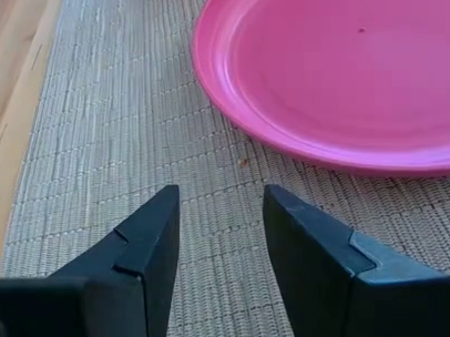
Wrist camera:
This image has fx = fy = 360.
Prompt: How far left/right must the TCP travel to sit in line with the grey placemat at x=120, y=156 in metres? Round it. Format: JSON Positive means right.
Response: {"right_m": -0.05}

